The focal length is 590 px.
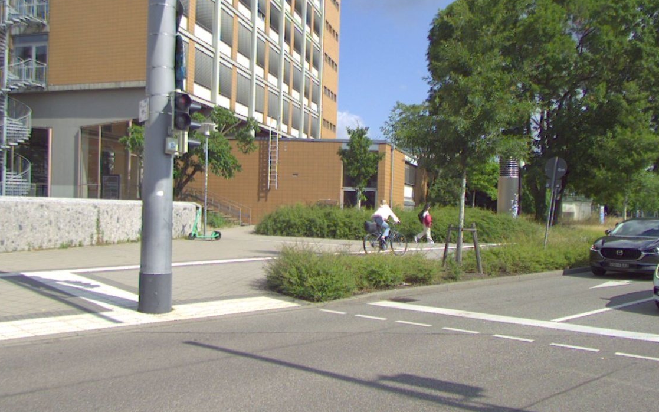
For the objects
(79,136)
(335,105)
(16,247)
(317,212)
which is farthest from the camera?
(335,105)

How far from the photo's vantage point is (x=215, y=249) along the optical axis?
17022 millimetres

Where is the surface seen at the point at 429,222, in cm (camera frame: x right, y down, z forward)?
(409, 66, 2479)

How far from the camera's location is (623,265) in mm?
15290

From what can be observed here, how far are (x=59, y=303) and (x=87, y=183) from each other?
26546 mm

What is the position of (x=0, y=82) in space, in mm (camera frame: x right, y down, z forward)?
(-20151, -7267, 34165)

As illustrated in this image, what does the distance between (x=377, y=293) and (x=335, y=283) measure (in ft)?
3.19

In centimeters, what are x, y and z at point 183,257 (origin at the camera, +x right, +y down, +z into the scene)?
(-375, 126, 1473)

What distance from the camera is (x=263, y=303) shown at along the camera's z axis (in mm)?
9474

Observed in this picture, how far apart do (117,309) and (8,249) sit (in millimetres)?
7716

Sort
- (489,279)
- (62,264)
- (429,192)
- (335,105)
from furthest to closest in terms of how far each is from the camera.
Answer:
(335,105) > (429,192) > (489,279) > (62,264)

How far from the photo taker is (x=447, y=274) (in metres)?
13.6

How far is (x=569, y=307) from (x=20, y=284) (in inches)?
366

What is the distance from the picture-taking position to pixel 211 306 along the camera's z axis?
896 centimetres

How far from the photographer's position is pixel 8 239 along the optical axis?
1406 centimetres

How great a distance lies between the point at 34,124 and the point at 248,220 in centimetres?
1418

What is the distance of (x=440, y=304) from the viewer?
10.0 metres

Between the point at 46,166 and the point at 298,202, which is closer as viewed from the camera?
the point at 298,202

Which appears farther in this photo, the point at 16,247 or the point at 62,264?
the point at 16,247

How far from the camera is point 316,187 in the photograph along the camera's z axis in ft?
112

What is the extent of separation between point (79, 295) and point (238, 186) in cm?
2596

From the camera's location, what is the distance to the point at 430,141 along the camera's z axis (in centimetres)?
1390
